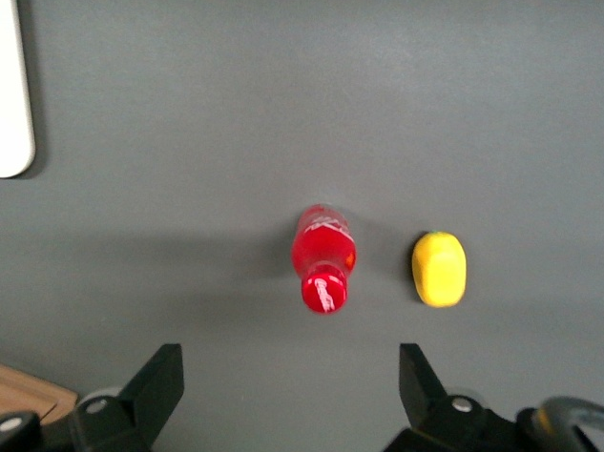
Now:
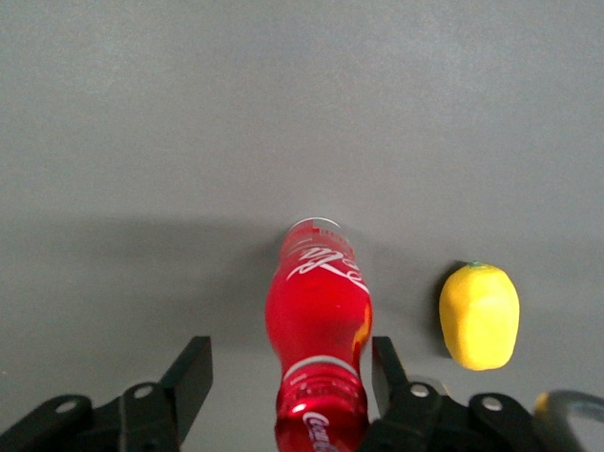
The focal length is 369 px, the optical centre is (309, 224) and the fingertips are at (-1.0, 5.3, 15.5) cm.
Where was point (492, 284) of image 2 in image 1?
[445, 244]
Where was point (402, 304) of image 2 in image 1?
[385, 263]
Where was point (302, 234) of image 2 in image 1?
[312, 212]
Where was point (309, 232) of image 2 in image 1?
[317, 210]
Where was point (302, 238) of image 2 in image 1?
[312, 214]
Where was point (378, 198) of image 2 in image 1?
[365, 187]
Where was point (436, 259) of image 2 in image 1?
[408, 230]
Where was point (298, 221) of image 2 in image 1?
[308, 205]
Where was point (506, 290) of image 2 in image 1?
[455, 248]
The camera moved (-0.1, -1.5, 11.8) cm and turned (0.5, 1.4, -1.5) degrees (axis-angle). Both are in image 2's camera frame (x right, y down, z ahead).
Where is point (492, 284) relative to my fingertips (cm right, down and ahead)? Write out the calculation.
In image 1: (445, 244)
Lens distortion: small
Without the rotation = (445, 244) rotated by (-0.5, -1.4, 1.5) degrees = (434, 250)
Disparity in x = 434 − 492 = -58 px
Pixels from centre = 434 − 309 = 125 px
Depth = (focal length × move right − pixels from centre × move ahead) / disparity = (369 × (-0.1) − 125 × 11.8) / (-58) = (-36.9 − 1475) / (-58) = -1511.9 / (-58) = 26.1 cm
Right of the camera = (x − centre x) × depth / focal length = (492 − 309) × 26.1 / 369 = 12.9 cm
Down from the camera = (y − centre y) × depth / focal length = (284 − 224) × 26.1 / 369 = 4.2 cm
Offset = (right, down, depth) − fingertips = (12.9, 4.2, 26.1) − (-1.0, 5.3, 15.5) = (13.9, -1.1, 10.6) cm
Between the fingers? no
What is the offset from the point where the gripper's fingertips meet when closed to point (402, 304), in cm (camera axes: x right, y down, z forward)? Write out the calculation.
In image 1: (385, 263)
Lens distortion: small
Without the rotation = (385, 263) rotated by (-0.5, -1.4, 1.5) degrees = (375, 268)
Disparity in y = 268 − 304 = -36 px
Pixels from centre = 268 − 224 = 44 px
Depth = (focal length × move down − pixels from centre × move ahead) / disparity = (369 × (-1.5) − 44 × 11.8) / (-36) = (-553.5 − 519.2) / (-36) = -1072.7 / (-36) = 29.8 cm
Right of the camera = (x − centre x) × depth / focal length = (402 − 309) × 29.8 / 369 = 7.5 cm
Down from the camera = (y − centre y) × depth / focal length = (304 − 224) × 29.8 / 369 = 6.5 cm
Offset = (right, down, depth) − fingertips = (7.5, 6.5, 29.8) − (-1.0, 5.3, 15.5) = (8.5, 1.2, 14.3) cm
Between the fingers? no
